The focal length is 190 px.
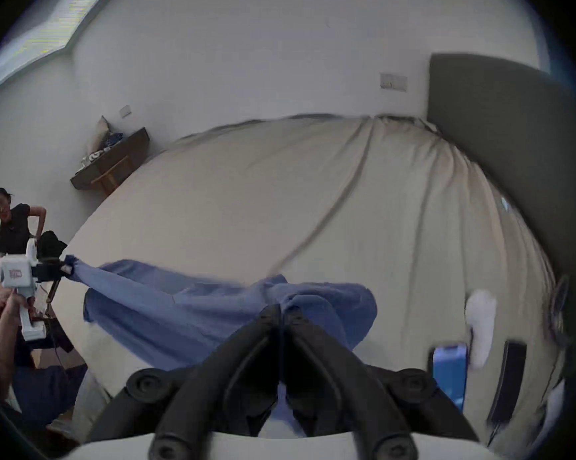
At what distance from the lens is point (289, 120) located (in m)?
1.065

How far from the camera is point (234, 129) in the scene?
1123 millimetres

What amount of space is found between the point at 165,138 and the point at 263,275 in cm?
171.8

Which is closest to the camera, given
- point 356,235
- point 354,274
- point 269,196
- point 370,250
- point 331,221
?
point 354,274

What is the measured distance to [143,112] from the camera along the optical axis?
3.713 ft

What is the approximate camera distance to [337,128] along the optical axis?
84.9 centimetres

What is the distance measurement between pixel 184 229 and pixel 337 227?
38.9 centimetres

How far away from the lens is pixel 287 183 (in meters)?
0.534

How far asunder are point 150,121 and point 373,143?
5.832 ft

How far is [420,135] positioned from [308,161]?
673mm

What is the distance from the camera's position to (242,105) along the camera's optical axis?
3.625ft

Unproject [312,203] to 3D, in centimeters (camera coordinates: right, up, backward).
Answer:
(5.9, 6.4, -45.3)

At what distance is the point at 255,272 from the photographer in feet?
1.107

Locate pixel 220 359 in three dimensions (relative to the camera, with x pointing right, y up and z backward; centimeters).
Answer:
(-2.5, -4.9, -5.8)

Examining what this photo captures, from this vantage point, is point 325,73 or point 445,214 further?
point 325,73

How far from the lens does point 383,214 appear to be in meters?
0.391

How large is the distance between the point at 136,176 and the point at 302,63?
124.8cm

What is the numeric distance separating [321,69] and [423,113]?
2.410ft

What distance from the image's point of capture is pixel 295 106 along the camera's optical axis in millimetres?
1079

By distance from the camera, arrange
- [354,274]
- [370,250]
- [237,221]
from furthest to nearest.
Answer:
[237,221]
[370,250]
[354,274]

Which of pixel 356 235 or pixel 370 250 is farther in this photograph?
pixel 356 235

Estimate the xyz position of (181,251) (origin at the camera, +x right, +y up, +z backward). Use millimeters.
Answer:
(-254, -52, -401)
